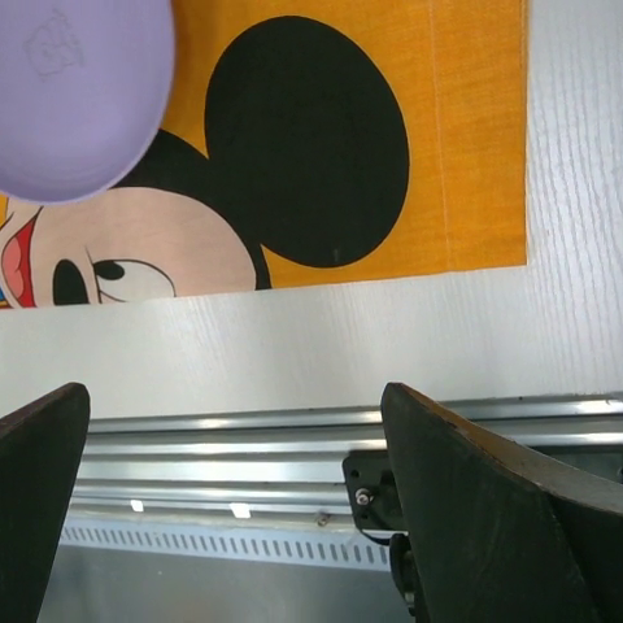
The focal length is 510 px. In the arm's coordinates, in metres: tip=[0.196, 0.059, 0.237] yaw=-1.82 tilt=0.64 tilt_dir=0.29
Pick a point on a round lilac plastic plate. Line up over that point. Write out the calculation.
Round lilac plastic plate: at (57, 109)
Where the gripper would land: (356, 245)
Gap right in the picture ≈ -0.217 m
Gap up in the picture ≈ 0.089 m
Picture right, in the arm's axes = (cos(yaw), sin(yaw)) = (cos(-1.82), sin(-1.82)) = (-0.247, -0.969)
Picture up, in the arm's axes = (-sin(yaw), cos(yaw)) = (0.969, -0.247)
Move = gap right × picture right + gap up × picture up = -0.217 × (-0.247, -0.969) + 0.089 × (0.969, -0.247) = (0.140, 0.188) m
New position = tip + move = (0.196, 0.059) + (0.140, 0.188) = (0.336, 0.247) m
Length of the move = √(0.140² + 0.188²) = 0.234 m
Lined up already (within 0.02 m)? 0.234 ≥ 0.02, so no
